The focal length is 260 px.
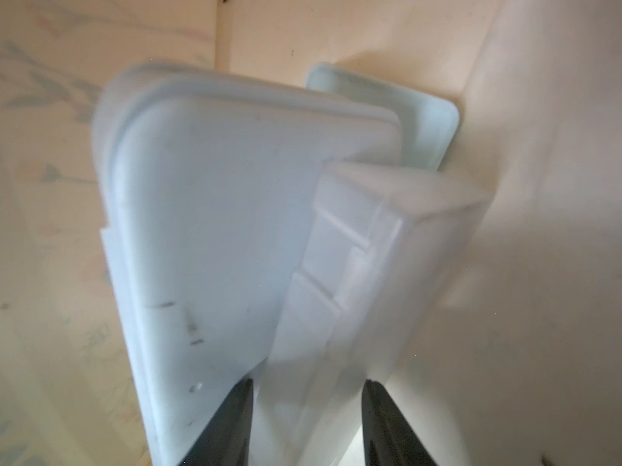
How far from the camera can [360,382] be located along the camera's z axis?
97 mm

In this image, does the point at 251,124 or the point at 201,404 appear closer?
the point at 251,124

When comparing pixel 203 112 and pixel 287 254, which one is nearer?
pixel 203 112

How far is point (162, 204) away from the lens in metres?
0.050

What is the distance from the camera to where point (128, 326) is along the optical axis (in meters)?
0.065

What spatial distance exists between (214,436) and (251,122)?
7.1 cm

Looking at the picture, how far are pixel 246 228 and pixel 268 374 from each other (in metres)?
0.054

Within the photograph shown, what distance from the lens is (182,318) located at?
0.209 ft

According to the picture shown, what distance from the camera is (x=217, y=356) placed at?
76 mm

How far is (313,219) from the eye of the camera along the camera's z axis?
68 millimetres

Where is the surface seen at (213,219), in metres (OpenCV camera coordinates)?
(-0.021, -0.003, 0.056)

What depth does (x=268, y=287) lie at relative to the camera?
0.073m

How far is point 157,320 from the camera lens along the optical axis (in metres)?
0.061

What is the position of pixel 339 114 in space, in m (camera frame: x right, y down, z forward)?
(0.007, -0.028, 0.067)

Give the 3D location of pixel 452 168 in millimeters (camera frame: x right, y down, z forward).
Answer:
(55, -23, 103)

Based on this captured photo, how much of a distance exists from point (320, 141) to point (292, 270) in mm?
33

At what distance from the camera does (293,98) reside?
63 mm

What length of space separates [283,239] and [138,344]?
0.045 meters

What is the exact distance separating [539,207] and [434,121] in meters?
0.044
